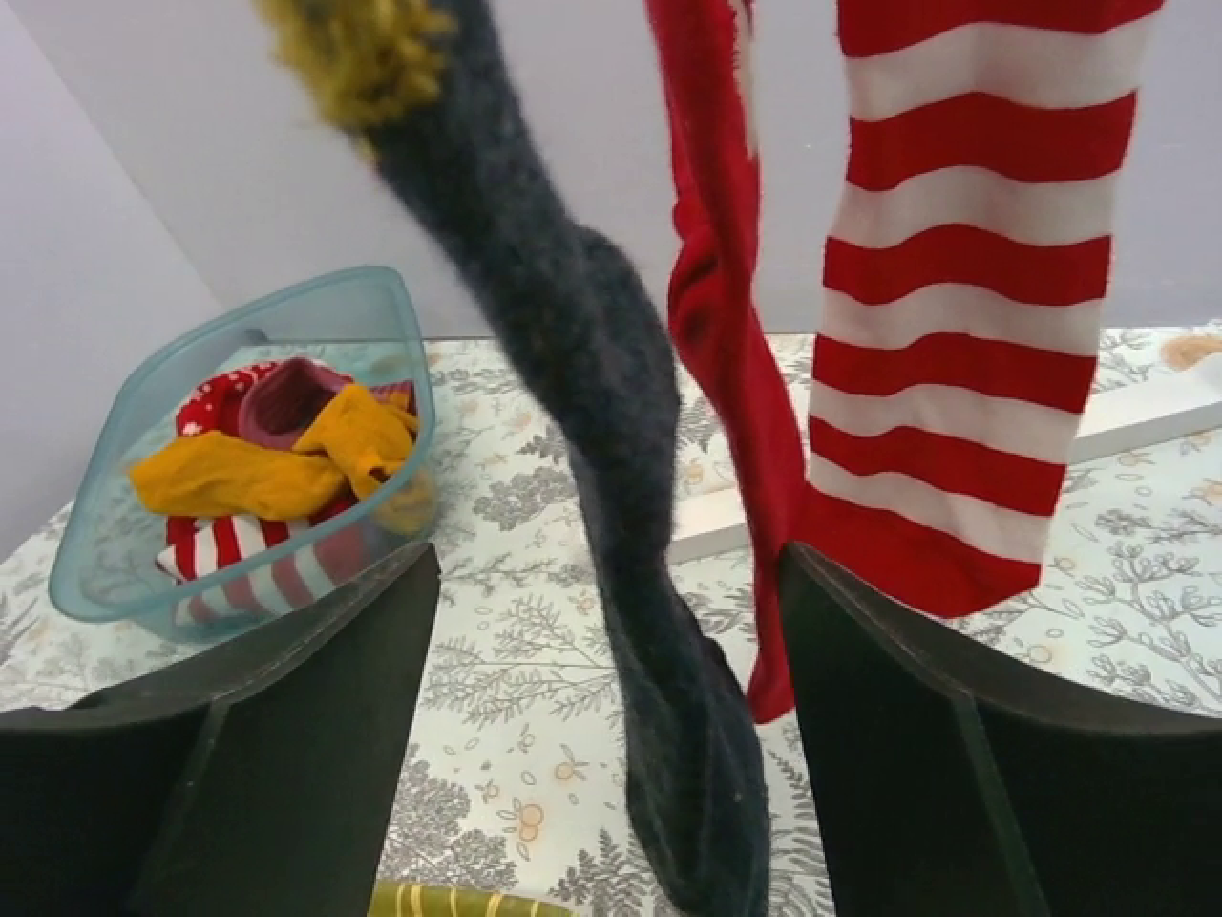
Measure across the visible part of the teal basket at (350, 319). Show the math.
Real size ≈ 24.7 cm
Edges: (61, 541), (431, 391)
Size in the image = √((431 − 61)² + (541 − 391)²) = 399 px
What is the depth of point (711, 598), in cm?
40.0
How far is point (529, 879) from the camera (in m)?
0.317
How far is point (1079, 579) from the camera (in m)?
0.351
